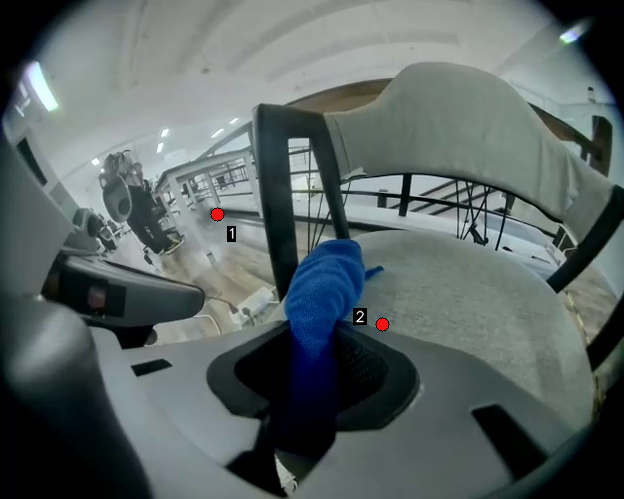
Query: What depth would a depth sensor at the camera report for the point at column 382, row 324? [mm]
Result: 109
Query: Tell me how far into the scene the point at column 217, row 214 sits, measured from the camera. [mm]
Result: 2083
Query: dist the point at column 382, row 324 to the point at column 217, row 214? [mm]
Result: 2604
